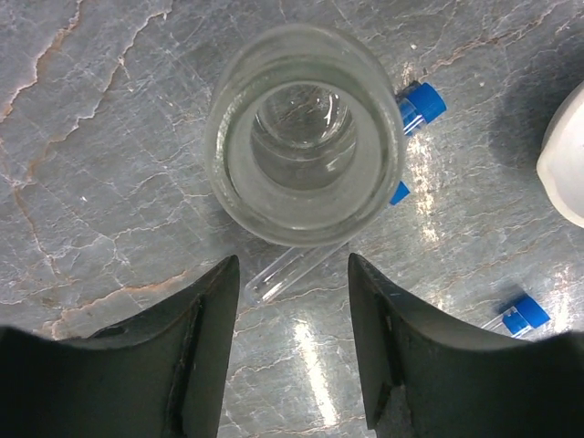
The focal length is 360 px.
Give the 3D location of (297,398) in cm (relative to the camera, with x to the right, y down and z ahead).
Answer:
(0.0, 9.8, 19.6)

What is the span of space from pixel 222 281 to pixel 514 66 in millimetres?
127

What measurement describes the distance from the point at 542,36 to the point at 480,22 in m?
0.023

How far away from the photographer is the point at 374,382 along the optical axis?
0.320 feet

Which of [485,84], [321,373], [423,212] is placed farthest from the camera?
[321,373]

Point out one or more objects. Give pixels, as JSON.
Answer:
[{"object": "clear jar", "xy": [305, 145]}]

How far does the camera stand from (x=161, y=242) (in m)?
0.157

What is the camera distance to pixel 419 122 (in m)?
0.127

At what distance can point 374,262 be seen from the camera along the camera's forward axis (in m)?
0.160

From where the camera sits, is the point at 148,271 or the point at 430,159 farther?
the point at 148,271

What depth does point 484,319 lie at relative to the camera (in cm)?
17.3

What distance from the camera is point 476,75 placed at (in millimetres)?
128

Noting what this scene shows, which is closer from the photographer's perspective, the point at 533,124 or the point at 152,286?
the point at 533,124

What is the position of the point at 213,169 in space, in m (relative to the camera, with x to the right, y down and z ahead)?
(-0.014, -0.009, 0.061)

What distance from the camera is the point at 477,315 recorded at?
0.172 m

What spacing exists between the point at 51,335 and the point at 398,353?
0.183 m

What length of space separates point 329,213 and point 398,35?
0.088 m

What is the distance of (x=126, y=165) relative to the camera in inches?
5.64
